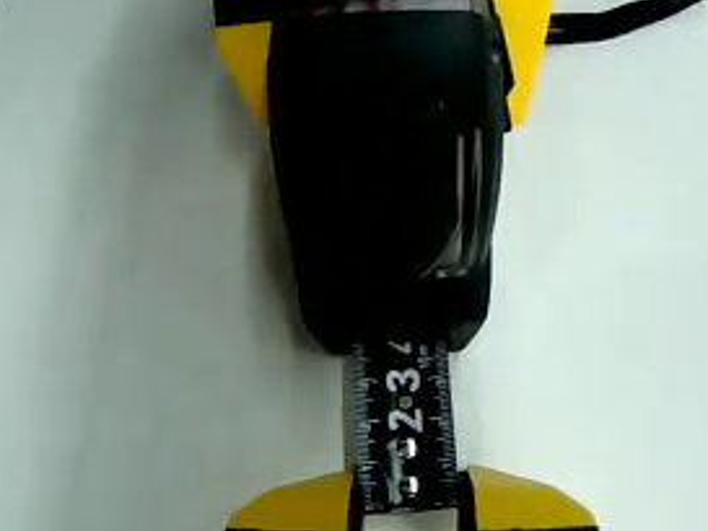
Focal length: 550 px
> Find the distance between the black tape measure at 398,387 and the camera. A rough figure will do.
About 12 cm from the camera.
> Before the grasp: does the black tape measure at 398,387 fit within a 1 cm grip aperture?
nope
